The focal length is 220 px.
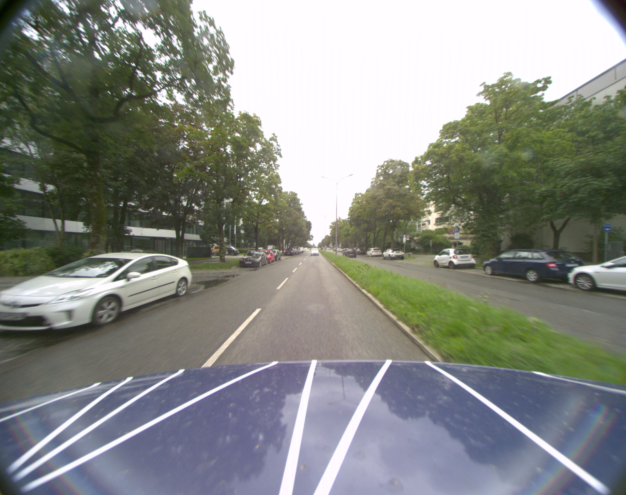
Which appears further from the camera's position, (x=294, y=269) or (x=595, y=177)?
(x=294, y=269)

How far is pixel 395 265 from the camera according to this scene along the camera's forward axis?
19891mm

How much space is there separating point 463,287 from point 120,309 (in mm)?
11331

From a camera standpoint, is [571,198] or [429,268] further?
[429,268]

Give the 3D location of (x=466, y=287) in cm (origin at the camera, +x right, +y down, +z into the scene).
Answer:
(637, 164, 907)

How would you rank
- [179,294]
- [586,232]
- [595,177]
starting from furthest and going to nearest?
[586,232], [595,177], [179,294]

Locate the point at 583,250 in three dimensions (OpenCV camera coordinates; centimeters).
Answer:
(2113, 24, 1709)

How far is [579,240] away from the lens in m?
19.2

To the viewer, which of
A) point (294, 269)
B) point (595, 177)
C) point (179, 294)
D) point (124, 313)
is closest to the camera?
point (124, 313)

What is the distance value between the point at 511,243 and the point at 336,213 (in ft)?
73.5

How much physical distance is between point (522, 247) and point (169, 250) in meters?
49.9

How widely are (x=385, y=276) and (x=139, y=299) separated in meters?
8.36

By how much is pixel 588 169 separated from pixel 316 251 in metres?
37.1

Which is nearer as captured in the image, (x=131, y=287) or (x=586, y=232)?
(x=131, y=287)

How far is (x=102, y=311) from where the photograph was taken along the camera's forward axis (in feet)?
15.6

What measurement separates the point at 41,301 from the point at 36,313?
0.29 metres

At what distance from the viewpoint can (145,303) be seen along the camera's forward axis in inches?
233

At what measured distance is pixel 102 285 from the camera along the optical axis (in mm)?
4837

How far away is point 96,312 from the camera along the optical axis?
15.2 feet

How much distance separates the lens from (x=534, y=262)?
986cm

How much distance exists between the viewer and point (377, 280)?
8.38m

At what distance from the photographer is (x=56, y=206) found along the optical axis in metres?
14.7

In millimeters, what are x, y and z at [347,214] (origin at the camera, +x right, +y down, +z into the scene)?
(8211, -7692, 51856)
